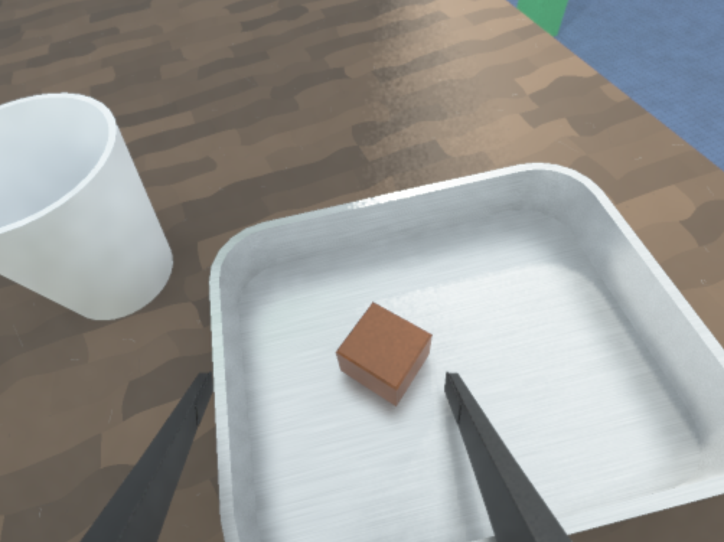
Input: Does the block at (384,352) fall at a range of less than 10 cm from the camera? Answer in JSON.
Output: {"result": false}
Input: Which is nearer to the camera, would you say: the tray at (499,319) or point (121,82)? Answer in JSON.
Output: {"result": "tray at (499,319)"}
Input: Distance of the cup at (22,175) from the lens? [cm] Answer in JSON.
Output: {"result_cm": 21.3}
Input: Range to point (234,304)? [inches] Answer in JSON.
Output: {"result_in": 8.6}
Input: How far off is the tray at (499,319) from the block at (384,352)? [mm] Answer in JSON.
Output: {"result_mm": 66}
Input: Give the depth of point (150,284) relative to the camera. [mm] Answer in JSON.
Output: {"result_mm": 228}
